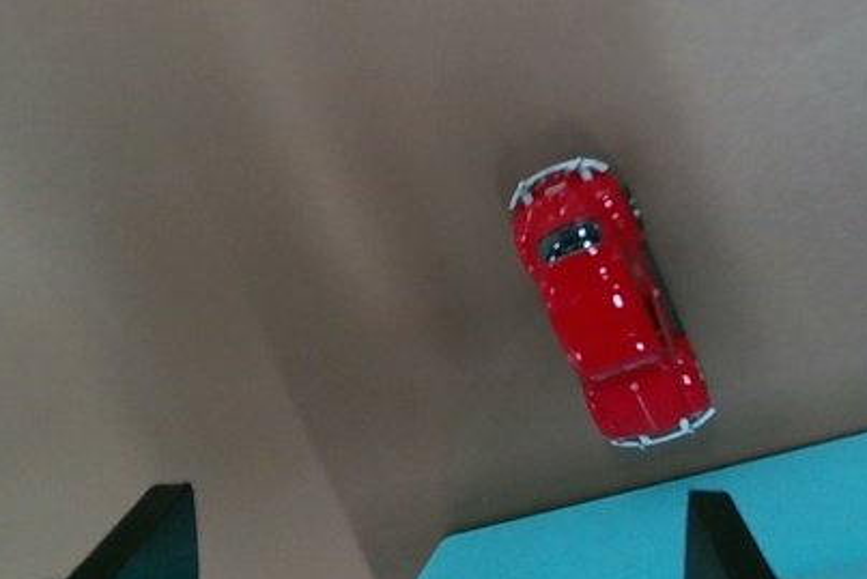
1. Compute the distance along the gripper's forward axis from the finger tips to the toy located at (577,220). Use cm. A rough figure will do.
14
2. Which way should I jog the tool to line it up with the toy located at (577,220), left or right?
right
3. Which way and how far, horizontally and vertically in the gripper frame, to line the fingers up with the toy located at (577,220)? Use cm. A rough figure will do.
4 to the right, then 4 up
